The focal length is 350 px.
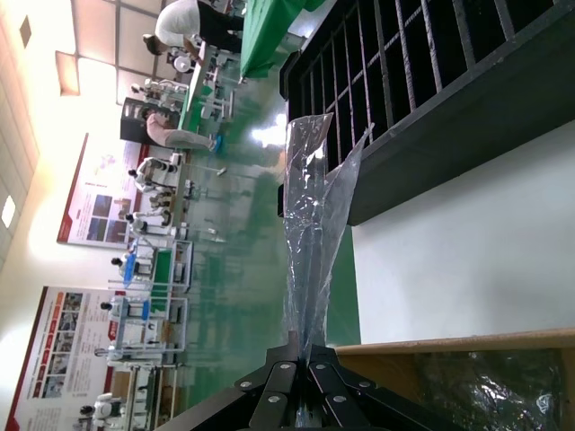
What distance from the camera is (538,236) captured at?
1.227 ft

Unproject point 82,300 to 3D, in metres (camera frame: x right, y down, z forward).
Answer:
(-3.840, 1.638, 6.616)

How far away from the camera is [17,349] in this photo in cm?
601.0

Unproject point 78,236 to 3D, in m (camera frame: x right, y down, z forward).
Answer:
(-4.103, 0.452, 6.954)

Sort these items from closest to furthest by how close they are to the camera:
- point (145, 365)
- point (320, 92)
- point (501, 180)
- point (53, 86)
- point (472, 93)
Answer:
point (472, 93) < point (501, 180) < point (320, 92) < point (145, 365) < point (53, 86)

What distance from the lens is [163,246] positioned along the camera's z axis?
6698mm

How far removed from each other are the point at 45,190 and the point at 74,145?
44.24 inches

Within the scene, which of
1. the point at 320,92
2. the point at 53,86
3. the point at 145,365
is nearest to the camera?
the point at 320,92

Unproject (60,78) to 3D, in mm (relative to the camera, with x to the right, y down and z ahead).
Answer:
(-4867, -2935, 7561)

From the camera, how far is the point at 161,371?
587.3 cm

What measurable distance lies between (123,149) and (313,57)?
26.274 feet

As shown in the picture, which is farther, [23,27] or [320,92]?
[23,27]

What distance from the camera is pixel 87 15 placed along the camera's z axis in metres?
6.77

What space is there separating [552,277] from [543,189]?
0.311 ft

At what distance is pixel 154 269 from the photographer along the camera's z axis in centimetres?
617.7

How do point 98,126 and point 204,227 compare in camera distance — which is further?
point 98,126

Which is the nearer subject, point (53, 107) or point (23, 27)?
point (23, 27)

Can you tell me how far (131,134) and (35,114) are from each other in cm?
174.3

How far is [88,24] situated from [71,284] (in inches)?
200.08

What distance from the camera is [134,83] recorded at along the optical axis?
7.87 meters

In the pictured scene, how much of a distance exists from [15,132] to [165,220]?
12.089 feet

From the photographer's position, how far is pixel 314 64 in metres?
0.68

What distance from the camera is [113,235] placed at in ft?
23.52
